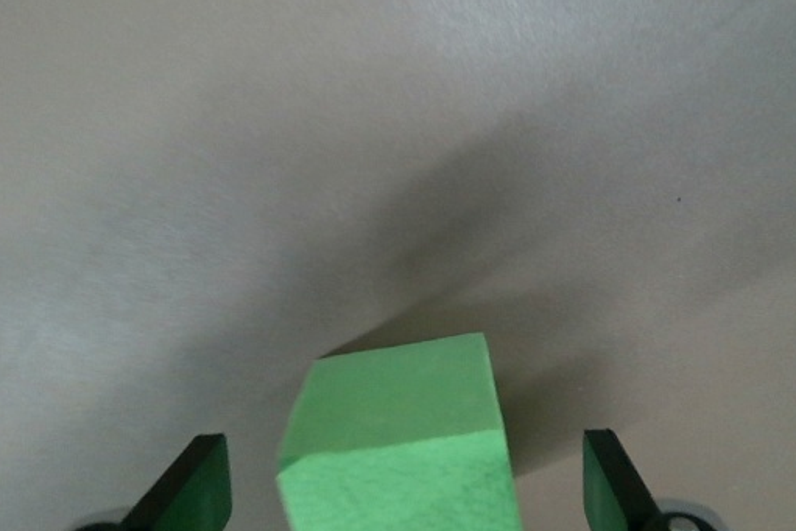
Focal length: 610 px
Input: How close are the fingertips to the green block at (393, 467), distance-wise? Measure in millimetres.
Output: 21 millimetres.
